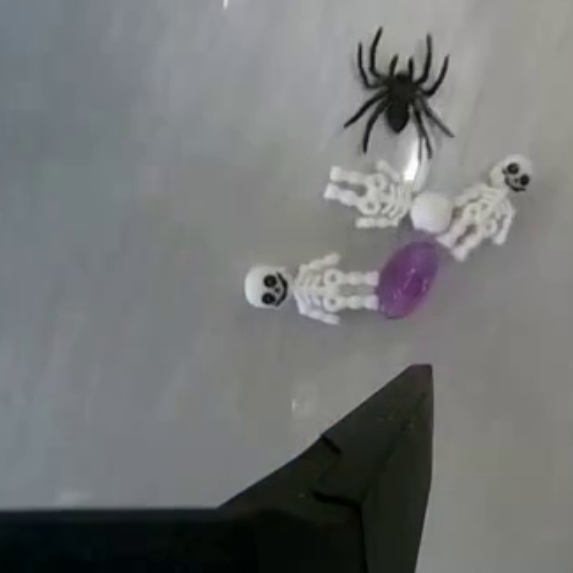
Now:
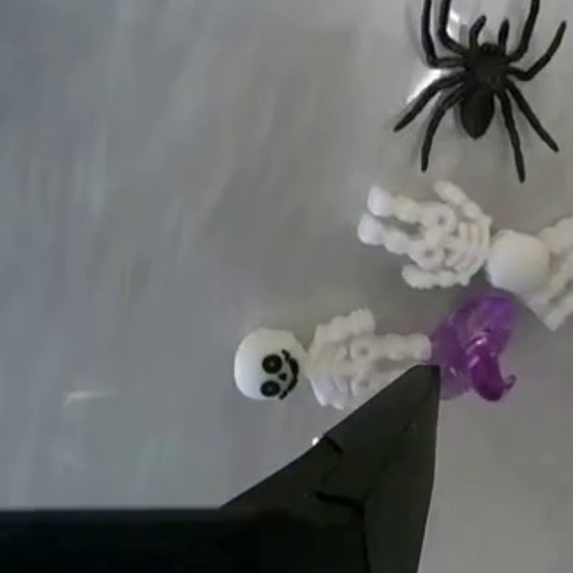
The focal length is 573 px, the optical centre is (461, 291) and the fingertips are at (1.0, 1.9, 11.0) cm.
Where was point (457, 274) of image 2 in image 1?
[390, 219]
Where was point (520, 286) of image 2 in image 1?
[434, 227]
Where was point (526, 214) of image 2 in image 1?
[436, 182]
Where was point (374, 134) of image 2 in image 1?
[330, 131]
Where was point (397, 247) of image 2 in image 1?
[348, 201]
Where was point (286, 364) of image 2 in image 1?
[279, 281]
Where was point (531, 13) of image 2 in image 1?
[428, 53]
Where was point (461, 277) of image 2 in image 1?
[392, 221]
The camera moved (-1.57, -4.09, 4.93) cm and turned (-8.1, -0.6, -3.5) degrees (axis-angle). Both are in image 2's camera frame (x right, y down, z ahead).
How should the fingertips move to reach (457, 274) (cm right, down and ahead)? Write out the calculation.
Match in image 1: (390, 219)
Lens distortion: small
Without the rotation = (390, 219) rotated by (8.1, 0.6, 3.5) degrees = (401, 131)
Parallax in y = 131 − 274 = -143 px
Pixels from centre = 131 − 291 = -160 px
Depth = (focal length × move down − pixels from centre × move ahead) ÷ parallax = (573 × (-4.09) − (-160) × 4.93) ÷ (-143) = (-2343.57 − (-788.8)) ÷ (-143) = -1554.77 ÷ (-143) = 10.9 cm
Right of the camera = (x − centre x) × depth ÷ focal length = (457 − 461) × 10.9 ÷ 573 = -0.1 cm
Down from the camera = (y − centre y) × depth ÷ focal length = (274 − 291) × 10.9 ÷ 573 = -0.3 cm
From the fingertips = (right, down, depth) − fingertips = (-0.1, -0.3, 10.9) − (1.0, 1.9, 11.0) = (-1.1, -2.2, -0.1) cm
Between the fingers? no
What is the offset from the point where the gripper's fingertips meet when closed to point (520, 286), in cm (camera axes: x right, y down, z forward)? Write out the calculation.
Match in image 1: (434, 227)
Lens distortion: small
Without the rotation = (434, 227) rotated by (8.1, 0.6, 3.5) degrees = (446, 142)
Parallax in y = 142 − 286 = -144 px
Pixels from centre = 142 − 291 = -149 px
Depth = (focal length × move down − pixels from centre × move ahead) ÷ parallax = (573 × (-4.09) − (-149) × 4.93) ÷ (-144) = (-2343.57 − (-734.57)) ÷ (-144) = -1609 ÷ (-144) = 11.2 cm
Right of the camera = (x − centre x) × depth ÷ focal length = (520 − 461) × 11.2 ÷ 573 = 1.2 cm
Down from the camera = (y − centre y) × depth ÷ focal length = (286 − 291) × 11.2 ÷ 573 = -0.1 cm
From the fingertips = (right, down, depth) − fingertips = (1.2, -0.1, 11.2) − (1.0, 1.9, 11.0) = (0.2, -2.0, 0.2) cm
Between the fingers? no
